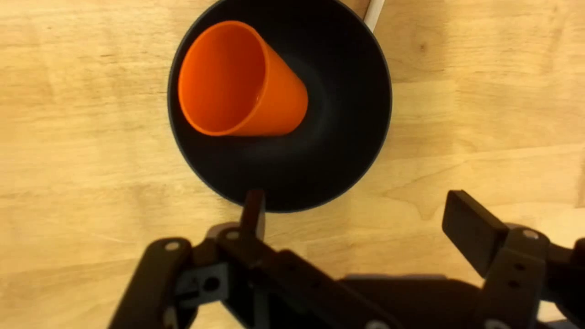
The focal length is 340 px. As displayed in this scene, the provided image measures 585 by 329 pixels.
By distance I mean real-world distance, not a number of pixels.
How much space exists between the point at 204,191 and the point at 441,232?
0.856 feet

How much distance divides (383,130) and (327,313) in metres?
0.22

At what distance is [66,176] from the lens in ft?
1.01

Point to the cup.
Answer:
[283,98]

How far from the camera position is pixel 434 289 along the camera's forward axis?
3.59 inches

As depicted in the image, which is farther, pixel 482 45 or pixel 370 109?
pixel 482 45

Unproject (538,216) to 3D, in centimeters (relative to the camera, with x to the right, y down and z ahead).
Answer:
(28.1, 5.8, 38.7)

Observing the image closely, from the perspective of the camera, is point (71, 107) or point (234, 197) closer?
point (234, 197)

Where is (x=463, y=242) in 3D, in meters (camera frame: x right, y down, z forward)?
(0.073, 0.033, 0.144)

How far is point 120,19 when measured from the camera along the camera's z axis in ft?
0.94

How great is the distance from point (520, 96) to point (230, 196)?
0.32 m

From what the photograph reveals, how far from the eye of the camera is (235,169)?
11.83 inches

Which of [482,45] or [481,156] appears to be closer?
[482,45]

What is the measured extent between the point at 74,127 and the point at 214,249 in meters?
0.26

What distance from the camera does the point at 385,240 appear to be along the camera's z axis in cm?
36.7

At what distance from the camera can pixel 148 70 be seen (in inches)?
11.73

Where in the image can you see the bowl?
[338, 151]

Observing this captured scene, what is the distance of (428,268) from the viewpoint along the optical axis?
0.38 m

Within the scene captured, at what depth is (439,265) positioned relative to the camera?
38.3cm
